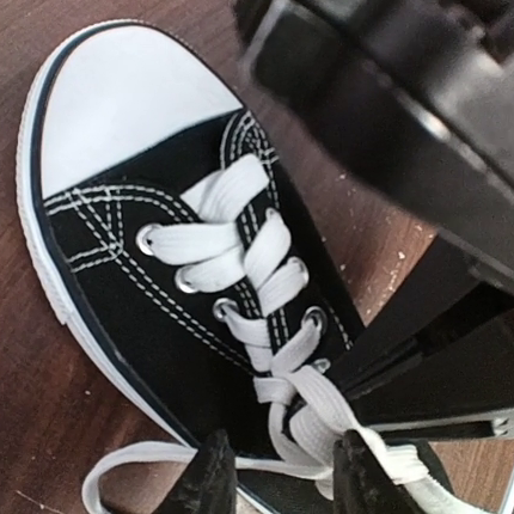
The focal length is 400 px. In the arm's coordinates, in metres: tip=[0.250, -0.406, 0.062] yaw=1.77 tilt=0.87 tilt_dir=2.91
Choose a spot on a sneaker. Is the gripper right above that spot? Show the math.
Sneaker: pixel (188, 271)
Where the gripper would land: (270, 442)
Offset right in the picture: about -0.024 m
Offset up in the picture: about 0.049 m
Picture right, in the arm's axes = (cos(yaw), sin(yaw)) = (cos(1.77), sin(1.77)) = (-0.198, 0.980)
Picture up, in the arm's axes = (-sin(yaw), cos(yaw)) = (-0.980, -0.198)
Move = offset right * picture right + offset up * picture up = -0.024 * (-0.198, 0.980) + 0.049 * (-0.980, -0.198) = (-0.043, -0.033) m
New position = tip + move = (0.250, -0.406) + (-0.043, -0.033) = (0.207, -0.439) m
Length of the move = sqrt((-0.043)^2 + (-0.033)^2) = 0.054 m
Lined up (within 0.02 m)? 0.054 >= 0.02, so no
